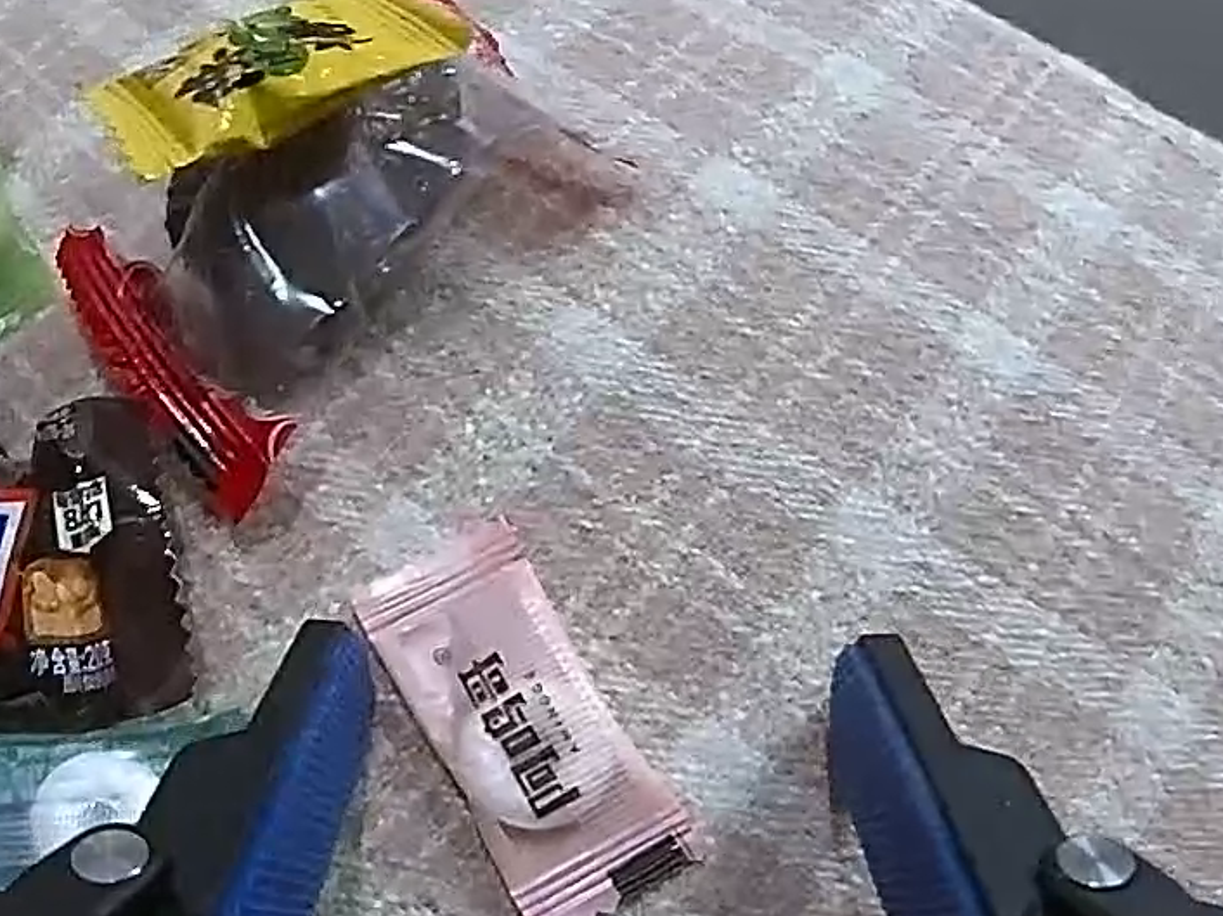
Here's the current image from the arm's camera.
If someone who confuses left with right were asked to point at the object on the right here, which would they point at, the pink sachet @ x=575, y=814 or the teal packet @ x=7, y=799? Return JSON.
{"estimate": "the teal packet"}

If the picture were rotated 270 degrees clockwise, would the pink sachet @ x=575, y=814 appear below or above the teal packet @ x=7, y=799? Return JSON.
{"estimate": "above"}

